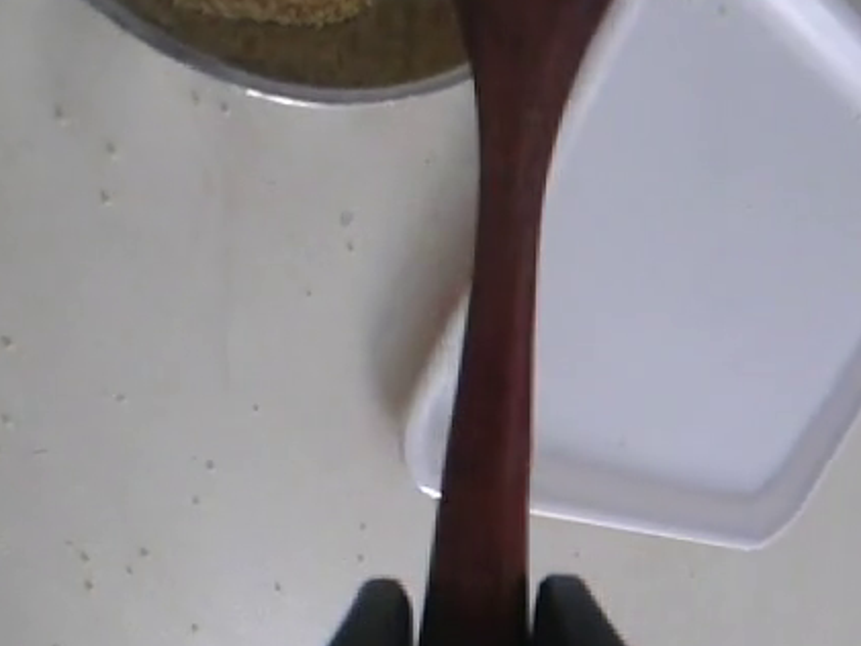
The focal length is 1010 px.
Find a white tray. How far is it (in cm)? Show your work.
Pixel: (763, 201)
Edge pixels: (575, 518), (849, 10)
Size in the image = sqrt((849 - 575)^2 + (518 - 10)^2) = 577 px
Real size ≈ 19.7 cm
Depth = focal length * real size / size in the image = 1010 * 19.7 / 577 = 34.5 cm
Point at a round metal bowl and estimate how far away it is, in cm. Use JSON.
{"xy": [401, 50], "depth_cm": 18.7}
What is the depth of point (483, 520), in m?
0.105
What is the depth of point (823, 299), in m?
0.423
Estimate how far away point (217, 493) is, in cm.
27.9
